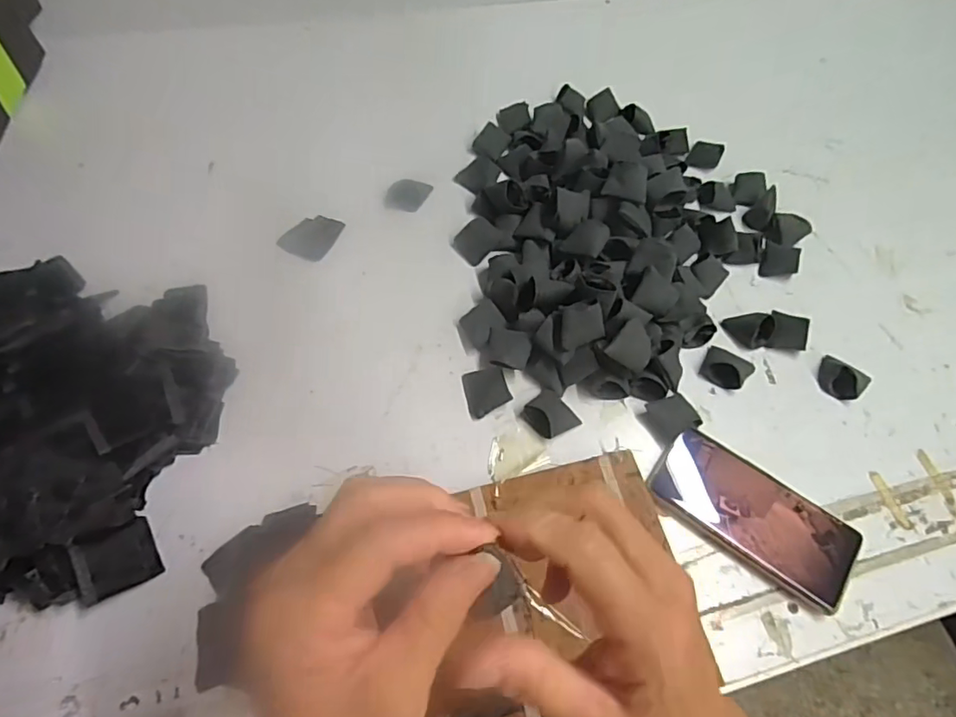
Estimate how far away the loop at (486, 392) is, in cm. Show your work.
Edge pixels: (467, 372), (482, 418)
Physical span across the view ~ 4.2 cm
Span in the image = sqrt((482 - 467)**2 + (418 - 372)**2) = 48 px
Focal length ~ 550 px
Depth = focal length * physical span / span in the image = 550 * 4.2 / 48 = 48.1 cm
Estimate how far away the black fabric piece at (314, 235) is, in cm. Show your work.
Edge pixels: (323, 215), (295, 256)
Physical span across the view ~ 5.0 cm
Span in the image = sqrt((323 - 295)**2 + (256 - 215)**2) = 50 px
Depth = focal length * physical span / span in the image = 550 * 5.0 / 50 = 55.0 cm
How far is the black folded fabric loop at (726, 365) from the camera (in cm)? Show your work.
Edge pixels: (705, 354), (750, 375)
Physical span across the view ~ 4.6 cm
Span in the image = sqrt((750 - 705)**2 + (375 - 354)**2) = 50 px
Depth = focal length * physical span / span in the image = 550 * 4.6 / 50 = 50.6 cm
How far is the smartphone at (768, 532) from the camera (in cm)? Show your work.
Edge pixels: (659, 458), (848, 578)
Physical span across the view ~ 18.2 cm
Span in the image = sqrt((848 - 659)**2 + (578 - 458)**2) = 224 px
Depth = focal length * physical span / span in the image = 550 * 18.2 / 224 = 44.7 cm
